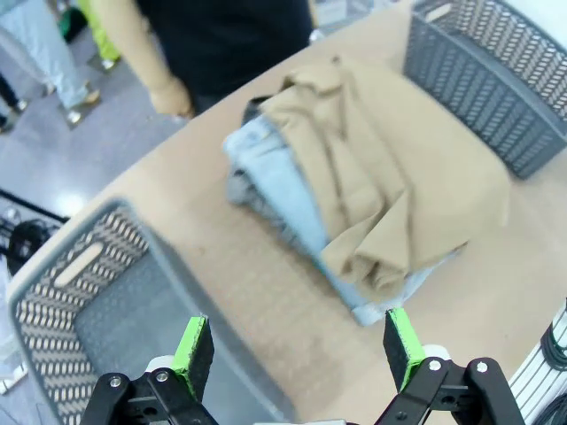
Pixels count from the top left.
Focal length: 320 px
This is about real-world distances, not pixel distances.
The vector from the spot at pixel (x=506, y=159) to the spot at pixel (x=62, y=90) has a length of 203.7 centimeters.
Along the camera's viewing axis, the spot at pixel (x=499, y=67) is 46.2 centimeters out.
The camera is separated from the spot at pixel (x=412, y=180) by 27.4 centimeters.
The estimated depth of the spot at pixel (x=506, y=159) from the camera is 39.3 centimeters.
